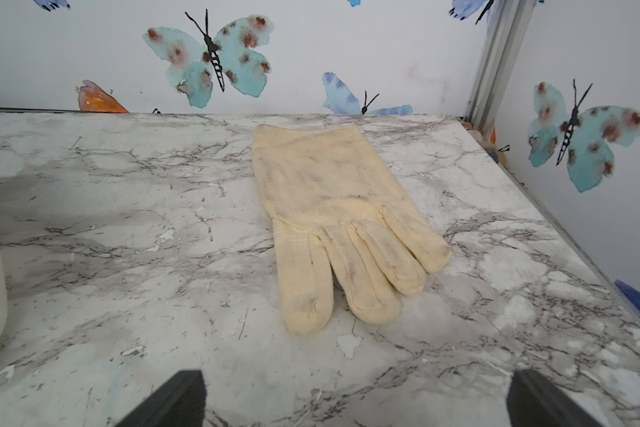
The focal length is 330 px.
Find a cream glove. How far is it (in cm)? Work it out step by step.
Location: (347, 220)
Edge pixels: (273, 234), (413, 205)
Apparent size = sqrt((413 - 273)^2 + (234 - 205)^2) = 143 px
Actual size ≈ 12.6 cm
Depth = focal length * actual size / apparent size = 330 * 12.6 / 143 = 29.1 cm
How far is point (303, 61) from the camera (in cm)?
42.9
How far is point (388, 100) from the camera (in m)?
0.472
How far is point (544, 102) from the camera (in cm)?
40.2
